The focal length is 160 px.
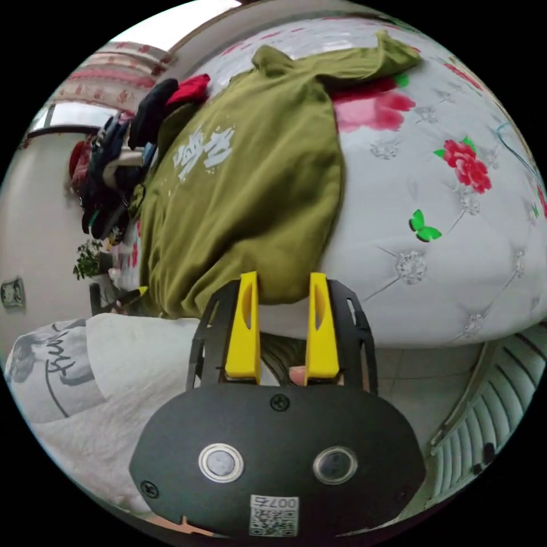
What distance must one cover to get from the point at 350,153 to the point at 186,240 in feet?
1.047

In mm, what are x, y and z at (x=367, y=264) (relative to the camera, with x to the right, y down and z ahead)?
(104, -15, 156)

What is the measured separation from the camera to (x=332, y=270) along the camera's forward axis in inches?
6.95

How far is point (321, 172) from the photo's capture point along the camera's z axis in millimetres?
166

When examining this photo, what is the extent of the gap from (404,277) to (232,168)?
28.4 cm

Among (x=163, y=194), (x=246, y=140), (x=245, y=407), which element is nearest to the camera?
(x=245, y=407)

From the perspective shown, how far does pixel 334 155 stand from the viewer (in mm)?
158

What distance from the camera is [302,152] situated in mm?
159

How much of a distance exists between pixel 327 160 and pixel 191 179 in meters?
0.290

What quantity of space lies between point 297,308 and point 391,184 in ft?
0.643

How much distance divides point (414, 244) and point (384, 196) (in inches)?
2.49

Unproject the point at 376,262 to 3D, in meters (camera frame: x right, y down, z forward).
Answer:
(0.112, -0.016, 0.150)

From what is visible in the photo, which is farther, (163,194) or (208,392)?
(163,194)

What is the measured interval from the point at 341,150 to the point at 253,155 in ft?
0.434

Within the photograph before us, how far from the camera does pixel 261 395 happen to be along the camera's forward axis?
0.046 metres

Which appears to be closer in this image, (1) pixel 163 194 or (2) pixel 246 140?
(2) pixel 246 140

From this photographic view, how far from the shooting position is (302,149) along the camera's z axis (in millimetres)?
159

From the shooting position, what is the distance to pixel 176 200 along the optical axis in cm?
30.5

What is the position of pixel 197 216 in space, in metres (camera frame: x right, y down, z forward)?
(-0.149, -0.120, 0.280)

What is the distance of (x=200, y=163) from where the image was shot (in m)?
0.274

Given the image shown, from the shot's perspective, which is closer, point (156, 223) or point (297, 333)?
point (297, 333)

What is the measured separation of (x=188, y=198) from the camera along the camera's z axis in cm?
29.3

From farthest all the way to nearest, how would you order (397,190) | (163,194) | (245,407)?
(163,194) → (397,190) → (245,407)
